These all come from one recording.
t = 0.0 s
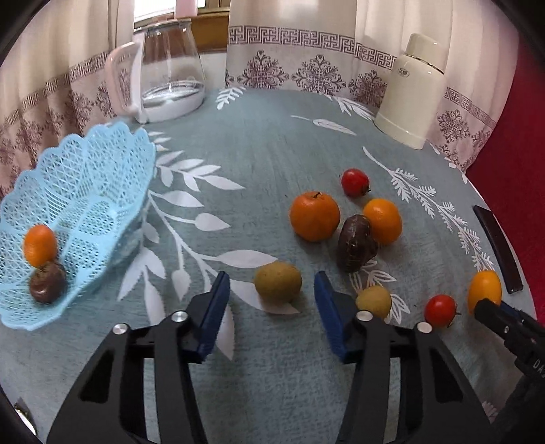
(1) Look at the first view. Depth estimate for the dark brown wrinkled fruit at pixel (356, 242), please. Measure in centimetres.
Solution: 12.6 cm
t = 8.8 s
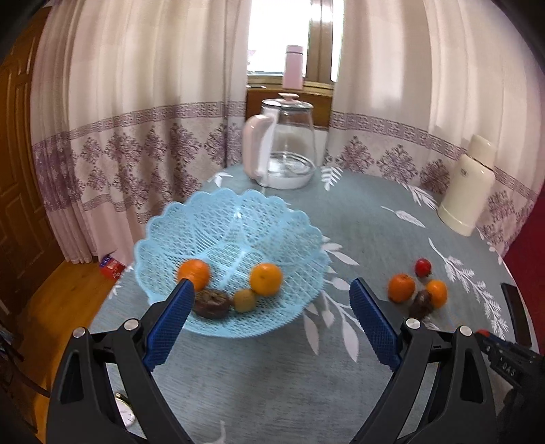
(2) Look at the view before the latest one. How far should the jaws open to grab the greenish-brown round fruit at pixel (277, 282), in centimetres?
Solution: 2.9 cm
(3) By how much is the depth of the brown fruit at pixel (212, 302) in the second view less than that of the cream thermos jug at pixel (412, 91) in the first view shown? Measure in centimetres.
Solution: 7.6 cm
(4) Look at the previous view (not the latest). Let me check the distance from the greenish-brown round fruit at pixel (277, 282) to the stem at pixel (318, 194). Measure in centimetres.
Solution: 7.3 cm
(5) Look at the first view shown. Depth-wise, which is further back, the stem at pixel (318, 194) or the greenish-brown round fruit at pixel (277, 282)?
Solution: the stem
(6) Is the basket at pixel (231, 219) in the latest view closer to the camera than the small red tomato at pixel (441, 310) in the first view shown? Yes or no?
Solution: no
